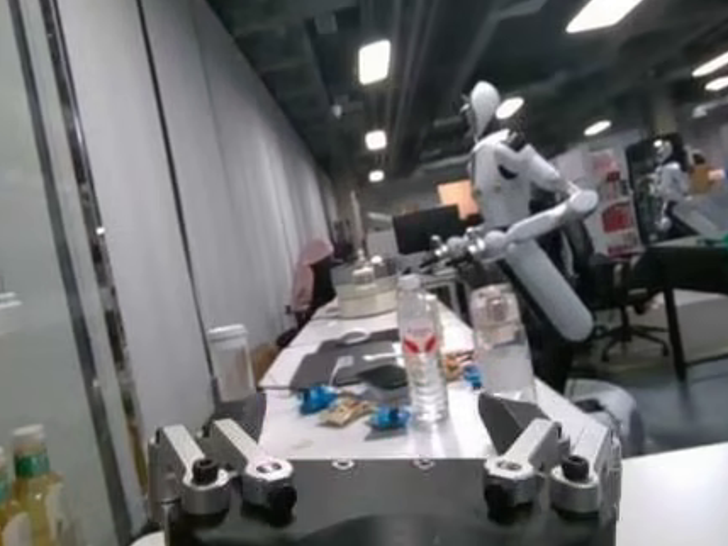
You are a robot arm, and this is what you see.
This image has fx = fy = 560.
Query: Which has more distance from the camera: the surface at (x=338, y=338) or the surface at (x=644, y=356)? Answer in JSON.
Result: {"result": "surface at (x=644, y=356)"}
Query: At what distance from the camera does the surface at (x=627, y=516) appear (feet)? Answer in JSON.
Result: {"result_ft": 1.7}
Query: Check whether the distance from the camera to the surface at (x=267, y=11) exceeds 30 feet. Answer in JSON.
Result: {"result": false}
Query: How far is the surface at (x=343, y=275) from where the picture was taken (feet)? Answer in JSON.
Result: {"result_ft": 7.6}
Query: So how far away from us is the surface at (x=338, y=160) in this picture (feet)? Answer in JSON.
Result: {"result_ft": 24.9}
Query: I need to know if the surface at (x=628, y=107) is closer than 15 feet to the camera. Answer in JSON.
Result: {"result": false}
